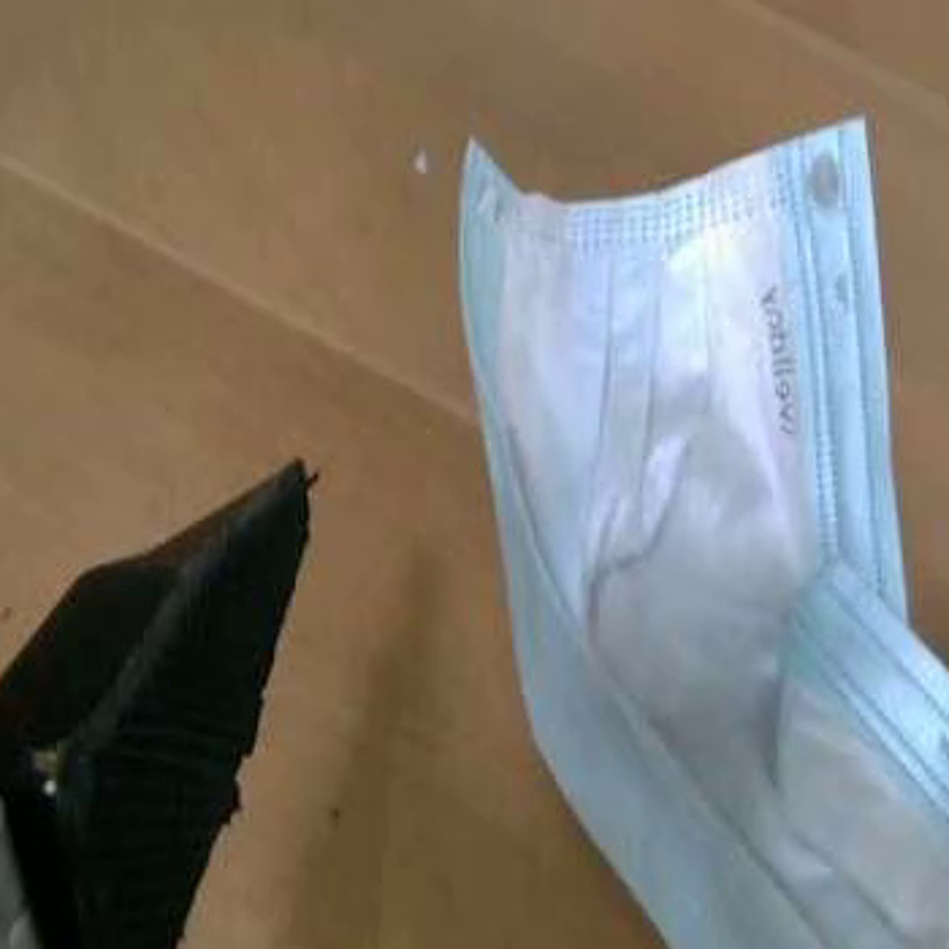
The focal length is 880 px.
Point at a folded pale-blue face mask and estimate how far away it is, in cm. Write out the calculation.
Location: (719, 643)
Edges: (517, 666), (900, 547)
Size in pixels = sqrt((900 - 517)**2 + (666 - 547)**2) = 401 px
True size ~ 8.5 cm
Distance from the camera = focal length * true size / size in pixels = 880 * 8.5 / 401 = 18.7 cm
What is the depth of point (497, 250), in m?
0.20
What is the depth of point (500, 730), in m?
0.18
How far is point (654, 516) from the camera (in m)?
0.18
